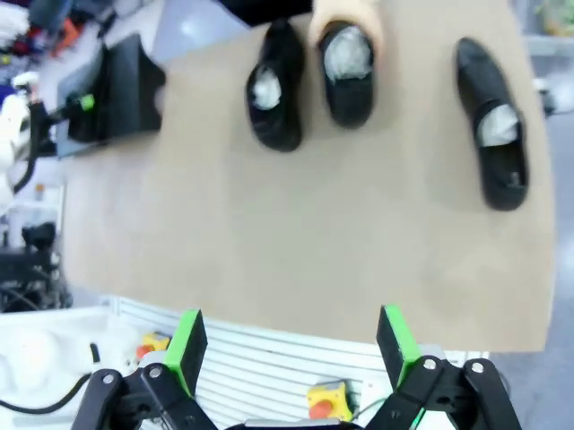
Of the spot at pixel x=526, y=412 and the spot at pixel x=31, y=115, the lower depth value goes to the spot at pixel x=31, y=115.
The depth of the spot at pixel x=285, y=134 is 49.0 centimetres.
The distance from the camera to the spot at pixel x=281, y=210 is 54.1 centimetres.
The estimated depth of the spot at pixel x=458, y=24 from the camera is 42.3 centimetres.
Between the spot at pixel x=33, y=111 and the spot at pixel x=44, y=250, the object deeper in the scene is the spot at pixel x=44, y=250.
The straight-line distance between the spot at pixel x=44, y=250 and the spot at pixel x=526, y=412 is 365.9 centimetres.
